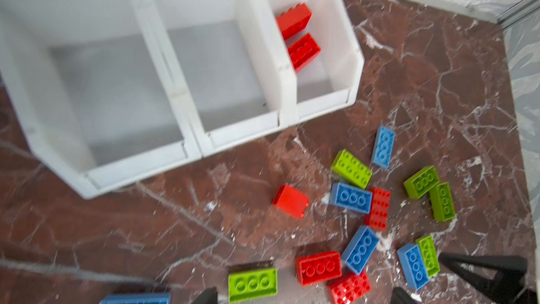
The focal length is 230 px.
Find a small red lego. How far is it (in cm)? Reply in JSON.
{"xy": [292, 201], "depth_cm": 31.1}
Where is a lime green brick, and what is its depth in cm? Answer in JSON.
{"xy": [423, 180], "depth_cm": 42.0}
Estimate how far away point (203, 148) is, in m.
0.271
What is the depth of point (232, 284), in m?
0.296
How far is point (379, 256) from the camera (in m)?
0.390
